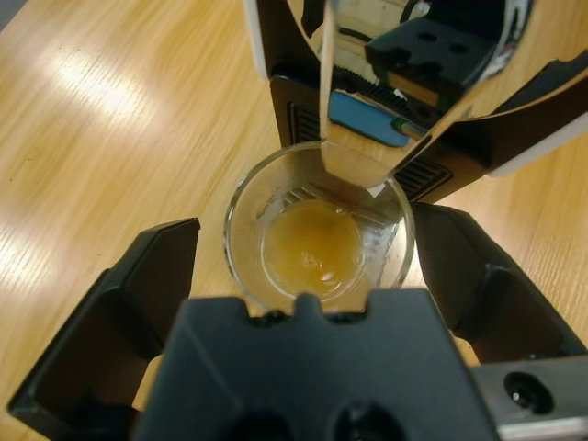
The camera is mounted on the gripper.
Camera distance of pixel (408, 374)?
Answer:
4.3 centimetres
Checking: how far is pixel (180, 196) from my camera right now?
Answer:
21.6 centimetres
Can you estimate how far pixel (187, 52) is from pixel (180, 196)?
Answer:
13.3 centimetres
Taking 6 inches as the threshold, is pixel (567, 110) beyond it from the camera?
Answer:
no
